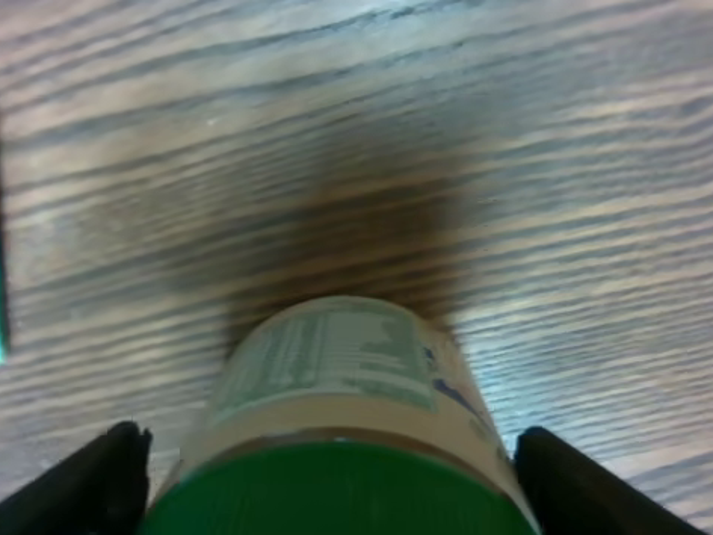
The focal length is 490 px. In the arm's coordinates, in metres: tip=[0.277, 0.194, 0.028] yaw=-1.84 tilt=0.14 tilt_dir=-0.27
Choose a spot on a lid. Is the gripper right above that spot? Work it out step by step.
Lid: pixel (324, 491)
Spot straight below the gripper: (345, 362)
Error right in the image ≈ -0.002 m
Error up in the image ≈ 0.017 m, ignoring height (the point only appears below the landing spot because of the viewpoint)
Image right, in the arm's axes = (cos(yaw), sin(yaw)) = (cos(-1.84), sin(-1.84)) = (-0.266, -0.964)
Image up, in the arm's axes = (-sin(yaw), cos(yaw)) = (0.964, -0.266)
Move = error right · image right + error up · image up = -0.002 · (-0.266, -0.964) + 0.017 · (0.964, -0.266) = (0.017, -0.003) m
Goal = tip + move = (0.277, 0.194) + (0.017, -0.003) = (0.294, 0.191) m
Distance to move = √(0.017² + (-0.003)²) = 0.017 m
Lined up (within 0.02 m)? 0.017 < 0.02, so yes
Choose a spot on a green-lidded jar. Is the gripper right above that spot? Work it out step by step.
Green-lidded jar: pixel (343, 451)
Spot straight below the gripper: (345, 362)
Error right in the image ≈ 0.001 m
Error up in the image ≈ 0.020 m, ignoring height (the point only appears below the landing spot because of the viewpoint)
Image right, in the arm's axes = (cos(yaw), sin(yaw)) = (cos(-1.84), sin(-1.84)) = (-0.266, -0.964)
Image up, in the arm's axes = (-sin(yaw), cos(yaw)) = (0.964, -0.266)
Move = error right · image right + error up · image up = 0.001 · (-0.266, -0.964) + 0.020 · (0.964, -0.266) = (0.019, -0.006) m
Goal = tip + move = (0.277, 0.194) + (0.019, -0.006) = (0.296, 0.188) m
Distance to move = √(0.019² + (-0.006)²) = 0.01992 m
Lined up (within 0.02 m)? 0.01992 < 0.02, so yes
